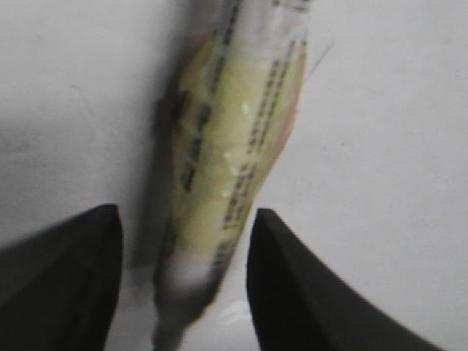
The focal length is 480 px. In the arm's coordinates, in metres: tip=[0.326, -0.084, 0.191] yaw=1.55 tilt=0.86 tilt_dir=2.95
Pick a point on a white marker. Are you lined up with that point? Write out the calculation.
White marker: pixel (240, 154)
Going straight down, the gripper lands at: (185, 242)
Error right in the picture: about 0.002 m
Error up in the picture: about 0.009 m
Picture right, in the arm's axes = (cos(yaw), sin(yaw)) = (cos(1.55), sin(1.55)) = (0.021, 1.000)
Picture up, in the arm's axes = (-sin(yaw), cos(yaw)) = (-1.000, 0.021)
Move = error right * picture right + error up * picture up = 0.002 * (0.021, 1.000) + 0.009 * (-1.000, 0.021) = (-0.009, 0.002) m
Target = tip + move = (0.326, -0.084) + (-0.009, 0.002) = (0.317, -0.082) m
Length of the move = sqrt((-0.009)^2 + 0.002^2) = 0.009 m
Lined up (within 0.02 m)? 0.009 < 0.02, so yes
